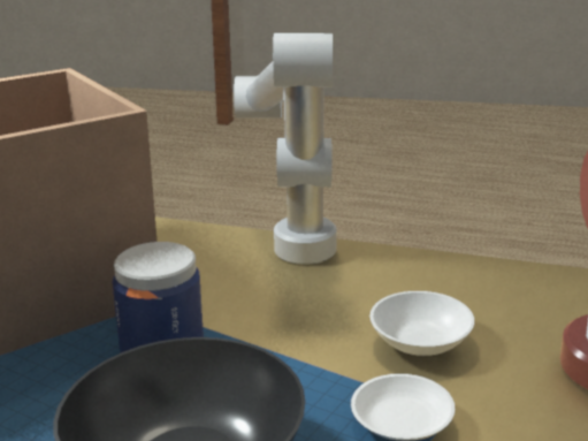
Question: Which one is farther, camera-wise: pixel <88, 243> or pixel <349, 249>?
Answer: Pixel <349, 249>

Question: Which one is farther, camera-wise: the bowl at <180, 422> or pixel <296, 233>?
Answer: Pixel <296, 233>

Question: Which one is farther, camera-wise: pixel <151, 183> or pixel <190, 423>?
Answer: Pixel <151, 183>

Question: Which one is farther, camera-wise: pixel <294, 249> or pixel <239, 433>?
Answer: Pixel <294, 249>

